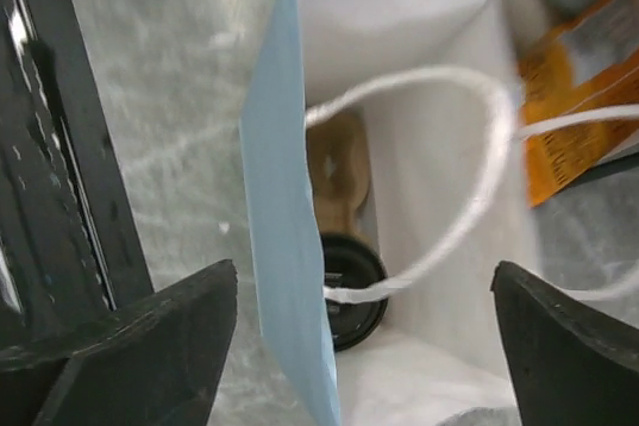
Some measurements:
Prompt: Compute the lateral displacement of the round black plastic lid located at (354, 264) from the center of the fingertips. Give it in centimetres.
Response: 1.7 to the left

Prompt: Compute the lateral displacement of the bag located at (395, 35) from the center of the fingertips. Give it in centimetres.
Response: 1.1 to the right

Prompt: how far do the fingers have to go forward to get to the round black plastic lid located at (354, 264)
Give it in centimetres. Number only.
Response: 11.2

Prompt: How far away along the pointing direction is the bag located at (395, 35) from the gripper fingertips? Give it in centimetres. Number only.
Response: 16.5

